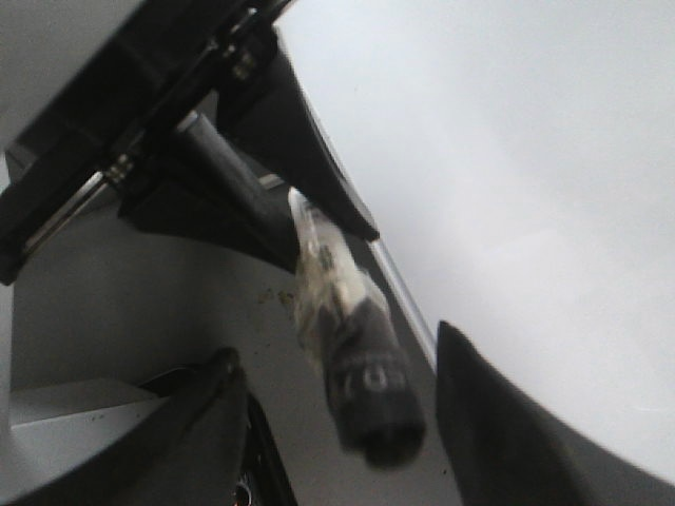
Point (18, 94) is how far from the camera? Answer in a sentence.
That's 3.0 in.
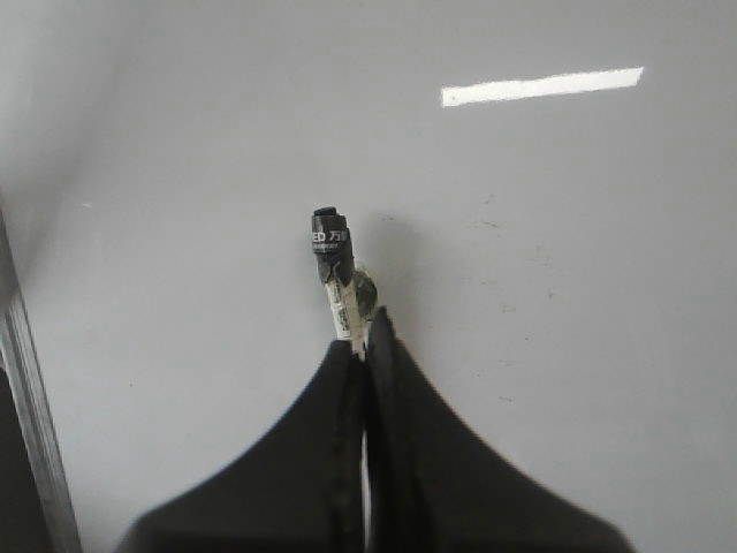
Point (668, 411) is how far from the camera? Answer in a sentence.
That's 13.4 in.
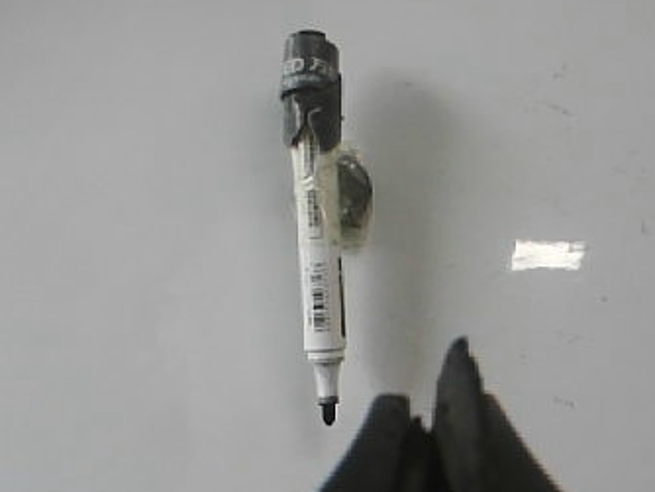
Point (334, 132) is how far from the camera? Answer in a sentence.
That's 13.4 in.
